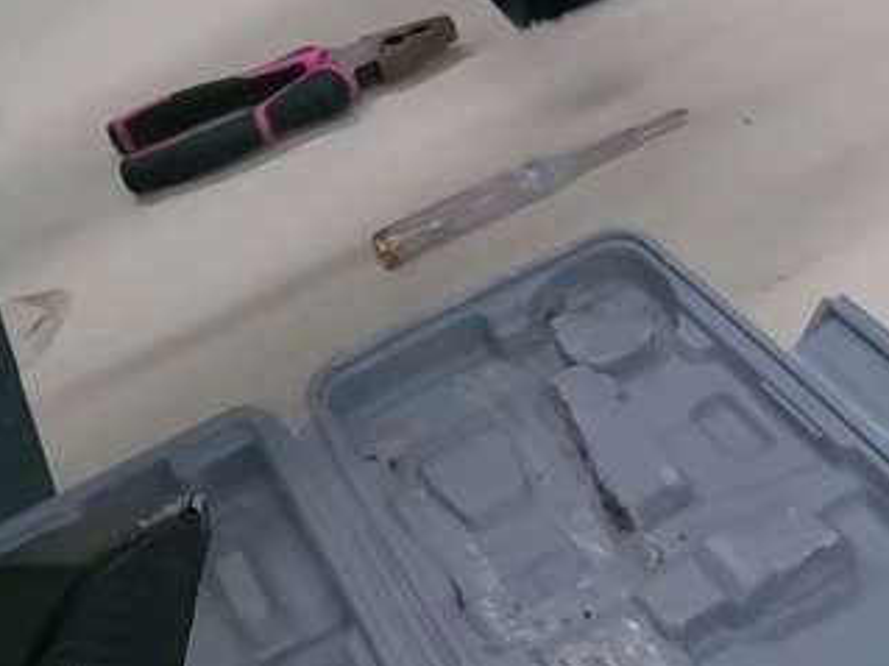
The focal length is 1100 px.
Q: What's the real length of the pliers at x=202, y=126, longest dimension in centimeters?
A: Looks like 15.5 centimeters.
